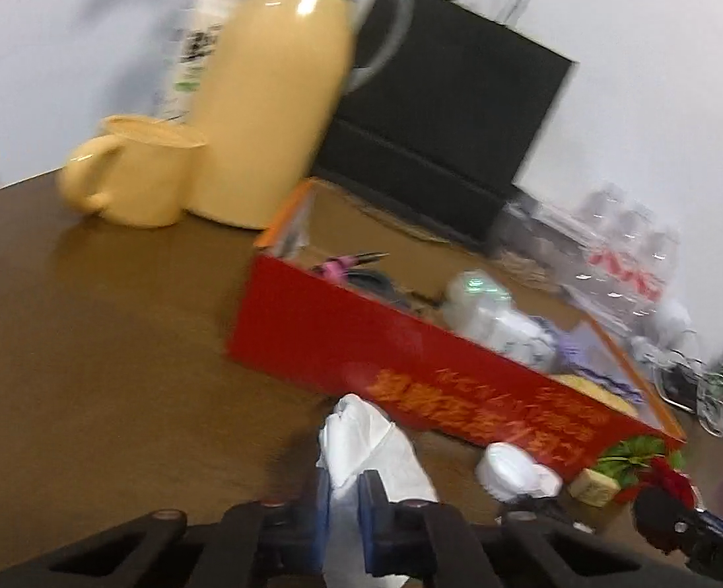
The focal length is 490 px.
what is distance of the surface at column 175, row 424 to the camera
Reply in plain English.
The camera sees the surface at column 175, row 424 at a depth of 8.6 in.
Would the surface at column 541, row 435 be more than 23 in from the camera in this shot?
no
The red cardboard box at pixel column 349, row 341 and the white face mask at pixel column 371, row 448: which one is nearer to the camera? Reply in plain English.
Measured from the camera, the closer of the red cardboard box at pixel column 349, row 341 and the white face mask at pixel column 371, row 448 is the white face mask.
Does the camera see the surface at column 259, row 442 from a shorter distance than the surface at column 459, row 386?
yes
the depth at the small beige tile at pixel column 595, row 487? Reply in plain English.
The distance between the lens and the small beige tile at pixel column 595, row 487 is 11.7 in.
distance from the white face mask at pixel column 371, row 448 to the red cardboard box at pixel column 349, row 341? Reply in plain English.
The vector from the white face mask at pixel column 371, row 448 to the red cardboard box at pixel column 349, row 341 has a length of 5.1 in.
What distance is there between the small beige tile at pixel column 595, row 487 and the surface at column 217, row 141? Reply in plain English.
The distance of the small beige tile at pixel column 595, row 487 from the surface at column 217, row 141 is about 16.8 in.
